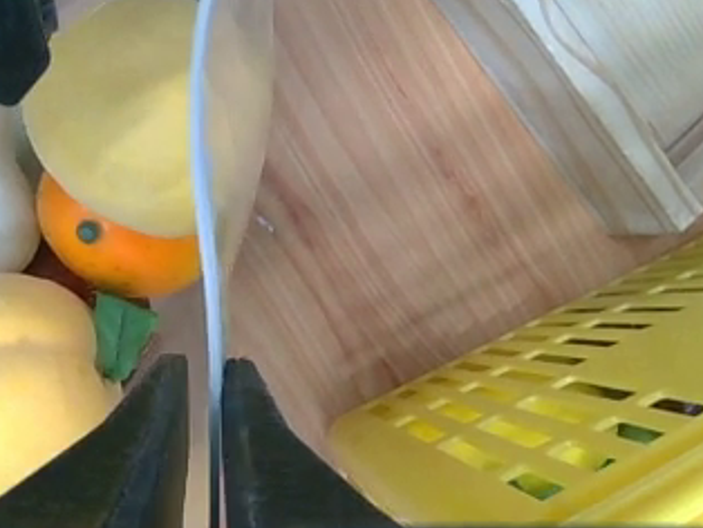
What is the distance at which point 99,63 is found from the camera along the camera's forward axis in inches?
7.72

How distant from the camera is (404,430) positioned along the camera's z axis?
0.322 metres

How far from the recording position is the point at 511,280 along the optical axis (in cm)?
42.7

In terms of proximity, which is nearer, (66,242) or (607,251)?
(66,242)

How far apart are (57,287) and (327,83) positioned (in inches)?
7.77

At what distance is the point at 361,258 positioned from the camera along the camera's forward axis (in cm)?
40.1

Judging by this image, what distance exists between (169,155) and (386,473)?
146mm

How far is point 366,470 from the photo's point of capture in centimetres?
31.9

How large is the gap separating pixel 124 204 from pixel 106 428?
0.350 ft

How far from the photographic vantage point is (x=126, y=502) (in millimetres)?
85

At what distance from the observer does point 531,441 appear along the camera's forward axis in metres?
0.267

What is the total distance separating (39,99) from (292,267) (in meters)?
0.200

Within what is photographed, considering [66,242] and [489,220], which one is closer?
[66,242]

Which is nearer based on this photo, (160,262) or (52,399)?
(52,399)

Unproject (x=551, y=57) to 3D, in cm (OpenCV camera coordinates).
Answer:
(8.2, -8.6, 37.3)

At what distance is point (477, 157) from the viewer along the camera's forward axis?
0.420m

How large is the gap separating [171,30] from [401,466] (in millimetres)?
160

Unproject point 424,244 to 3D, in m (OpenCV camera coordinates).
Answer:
(0.033, -0.009, 0.411)

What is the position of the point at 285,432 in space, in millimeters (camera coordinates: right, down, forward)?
(-8, 21, 107)

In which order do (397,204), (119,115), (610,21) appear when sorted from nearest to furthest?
(119,115)
(397,204)
(610,21)

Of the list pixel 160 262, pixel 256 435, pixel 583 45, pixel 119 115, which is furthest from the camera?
pixel 583 45

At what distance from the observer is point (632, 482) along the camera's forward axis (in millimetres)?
184

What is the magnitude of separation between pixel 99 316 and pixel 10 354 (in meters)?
0.038
